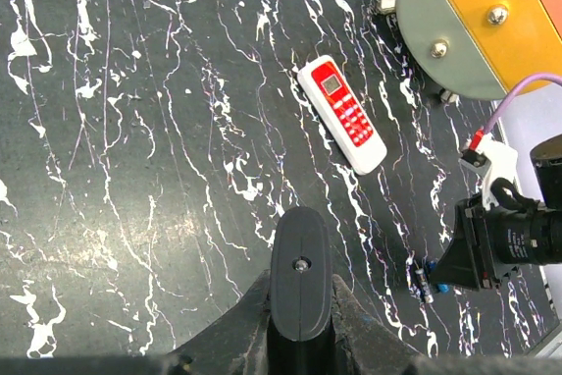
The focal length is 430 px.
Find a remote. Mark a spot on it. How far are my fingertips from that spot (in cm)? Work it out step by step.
Where the fingertips would meet: at (302, 279), depth ≈ 14.9 cm
Remote: at (321, 80), depth ≈ 45.2 cm
Ahead = object depth - fingertip depth = 45.2 - 14.9 = 30.3 cm
Right of the fingertips ≈ 1.5 cm
Down from the fingertips ≈ -17.6 cm
Total distance = sqrt(ahead^2 + right^2 + down^2) = sqrt(30.3^2 + 1.5^2 + (-17.6)^2) = 35.1 cm
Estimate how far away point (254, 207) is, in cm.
39.0
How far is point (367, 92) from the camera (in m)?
0.523
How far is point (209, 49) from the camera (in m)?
0.390
